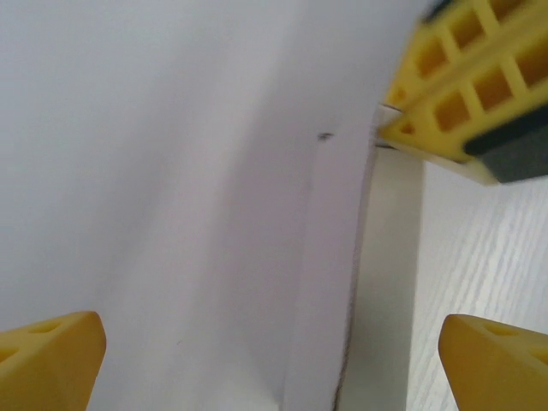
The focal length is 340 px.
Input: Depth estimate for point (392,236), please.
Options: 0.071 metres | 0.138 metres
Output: 0.138 metres
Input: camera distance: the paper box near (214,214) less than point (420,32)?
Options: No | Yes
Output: No
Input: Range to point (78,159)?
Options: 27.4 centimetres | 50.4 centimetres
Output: 27.4 centimetres
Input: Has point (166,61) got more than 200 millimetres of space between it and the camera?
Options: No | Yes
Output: Yes
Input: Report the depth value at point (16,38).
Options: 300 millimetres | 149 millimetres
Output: 300 millimetres
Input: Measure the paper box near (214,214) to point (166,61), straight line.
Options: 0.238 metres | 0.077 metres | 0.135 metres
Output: 0.135 metres
